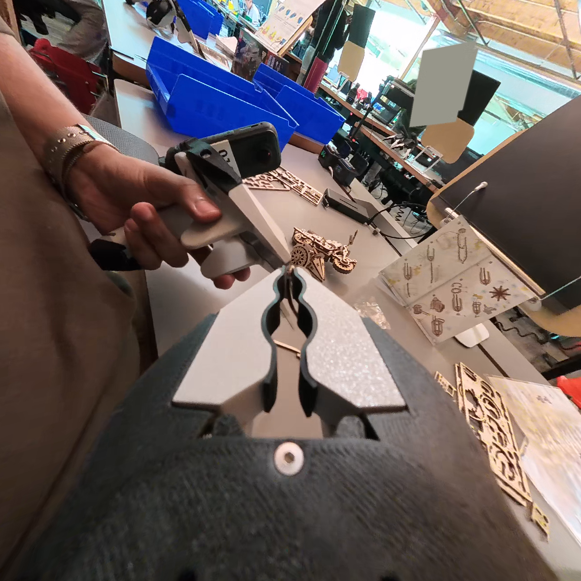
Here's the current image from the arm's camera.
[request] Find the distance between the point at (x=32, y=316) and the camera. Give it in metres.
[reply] Around 0.137m.
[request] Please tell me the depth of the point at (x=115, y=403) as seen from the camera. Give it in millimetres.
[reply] Roughly 172mm.
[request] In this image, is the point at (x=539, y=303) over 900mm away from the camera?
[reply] no
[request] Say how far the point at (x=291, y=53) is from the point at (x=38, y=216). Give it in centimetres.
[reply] roughly 417.9cm
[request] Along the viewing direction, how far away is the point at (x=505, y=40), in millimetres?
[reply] It's 4513mm away.
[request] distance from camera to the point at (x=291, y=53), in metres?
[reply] About 3.101m.
